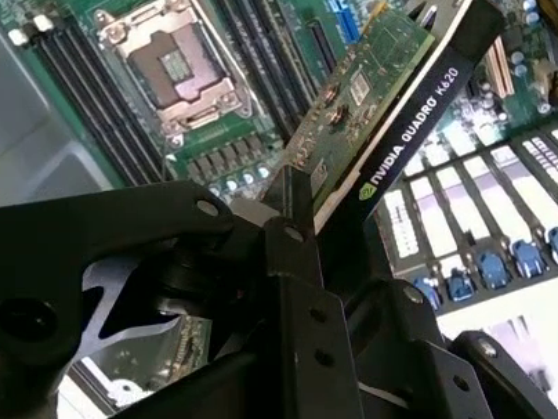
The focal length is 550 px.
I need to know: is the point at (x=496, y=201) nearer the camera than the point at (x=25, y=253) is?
nope
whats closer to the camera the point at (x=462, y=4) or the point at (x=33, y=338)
the point at (x=33, y=338)
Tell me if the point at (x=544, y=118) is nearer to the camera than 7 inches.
nope
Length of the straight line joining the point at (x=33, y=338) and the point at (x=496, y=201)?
12.3 inches
